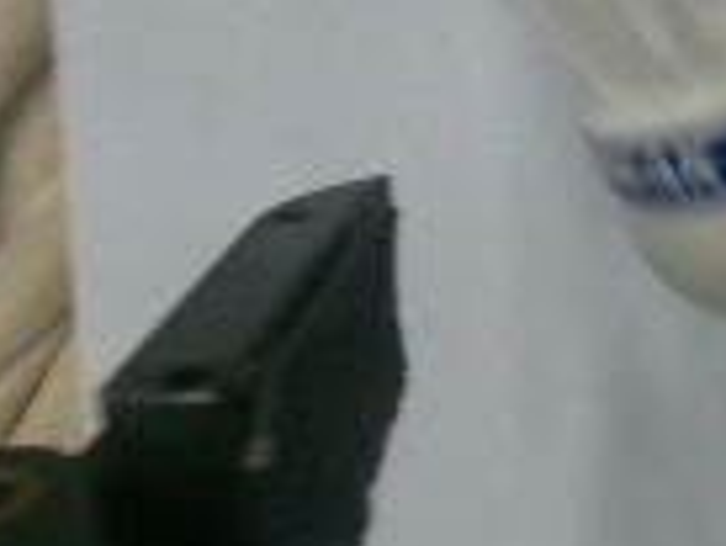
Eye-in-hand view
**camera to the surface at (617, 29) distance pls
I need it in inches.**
Roughly 3 in.

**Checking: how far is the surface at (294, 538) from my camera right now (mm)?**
It's 80 mm away.

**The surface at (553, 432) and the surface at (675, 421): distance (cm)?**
That's roughly 2 cm.

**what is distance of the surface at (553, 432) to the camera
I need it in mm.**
Its depth is about 176 mm.

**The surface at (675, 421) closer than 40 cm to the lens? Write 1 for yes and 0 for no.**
1

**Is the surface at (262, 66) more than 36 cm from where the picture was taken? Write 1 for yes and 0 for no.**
0

